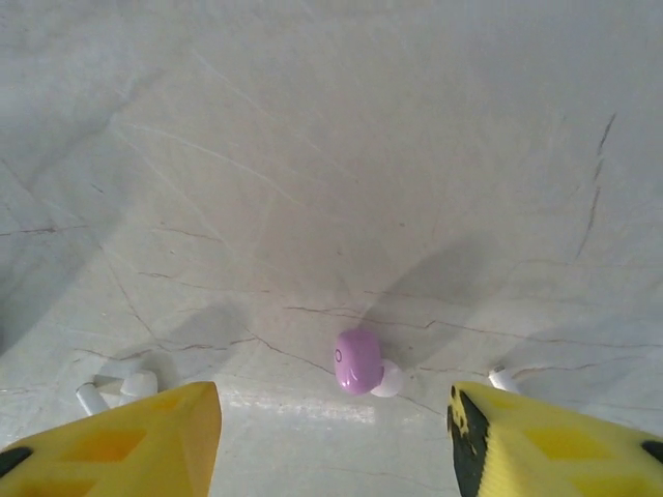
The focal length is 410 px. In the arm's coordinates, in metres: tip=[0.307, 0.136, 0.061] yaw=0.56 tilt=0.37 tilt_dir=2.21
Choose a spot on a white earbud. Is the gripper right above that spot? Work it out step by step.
White earbud: pixel (141, 383)
Going straight down, the gripper lands at: (336, 345)
Gap right in the picture ≈ -0.068 m
Gap up in the picture ≈ -0.015 m
Picture right, in the arm's axes = (cos(yaw), sin(yaw)) = (cos(0.56), sin(0.56)) = (0.847, 0.531)
Picture up, in the arm's axes = (-sin(yaw), cos(yaw)) = (-0.531, 0.847)
Move = gap right × picture right + gap up × picture up = -0.068 × (0.847, 0.531) + (-0.015) × (-0.531, 0.847) = (-0.050, -0.049) m
New position = tip + move = (0.307, 0.136) + (-0.050, -0.049) = (0.257, 0.087) m
Distance to move = √((-0.050)² + (-0.049)²) = 0.070 m
Lined up (within 0.02 m)? 0.070 ≥ 0.02, so no
